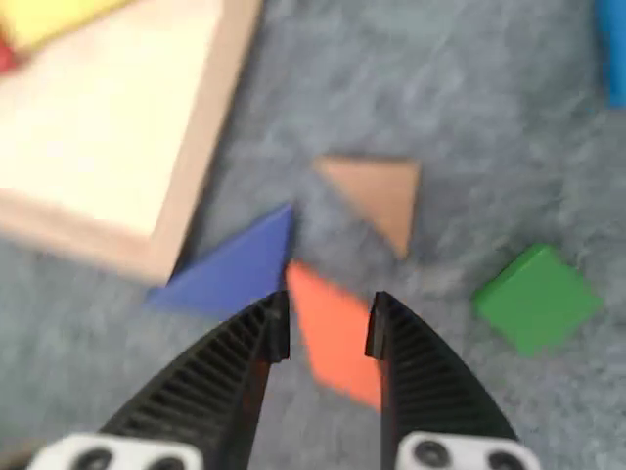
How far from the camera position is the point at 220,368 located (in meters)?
0.096

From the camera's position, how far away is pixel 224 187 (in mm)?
153

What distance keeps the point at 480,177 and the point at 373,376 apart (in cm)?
8.4

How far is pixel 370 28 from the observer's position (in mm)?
138

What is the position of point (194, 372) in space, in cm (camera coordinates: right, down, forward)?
(-2.4, 3.0, 9.3)

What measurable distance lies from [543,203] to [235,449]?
13.3cm

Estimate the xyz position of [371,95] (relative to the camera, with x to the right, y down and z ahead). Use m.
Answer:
(0.020, -0.044, 0.145)

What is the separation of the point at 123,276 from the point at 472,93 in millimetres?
137

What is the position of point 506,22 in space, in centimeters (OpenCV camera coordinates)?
(6.1, -6.5, 13.9)

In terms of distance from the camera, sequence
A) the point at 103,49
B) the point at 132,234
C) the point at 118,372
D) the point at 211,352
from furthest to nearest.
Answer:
the point at 118,372 > the point at 132,234 > the point at 103,49 > the point at 211,352

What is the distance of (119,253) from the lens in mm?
152

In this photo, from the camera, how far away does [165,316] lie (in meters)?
0.169

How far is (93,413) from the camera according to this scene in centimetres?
18.3

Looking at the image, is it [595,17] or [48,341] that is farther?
[48,341]

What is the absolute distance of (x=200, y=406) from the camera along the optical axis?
3.33 inches

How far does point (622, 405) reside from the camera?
0.192 metres

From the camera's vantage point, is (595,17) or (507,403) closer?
(595,17)

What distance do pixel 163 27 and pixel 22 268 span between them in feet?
0.326

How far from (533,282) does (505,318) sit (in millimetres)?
17

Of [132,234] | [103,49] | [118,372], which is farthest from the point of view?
[118,372]

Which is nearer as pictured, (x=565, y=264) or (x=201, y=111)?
(x=201, y=111)

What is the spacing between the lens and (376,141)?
0.150 meters

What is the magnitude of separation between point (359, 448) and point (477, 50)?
0.164 meters
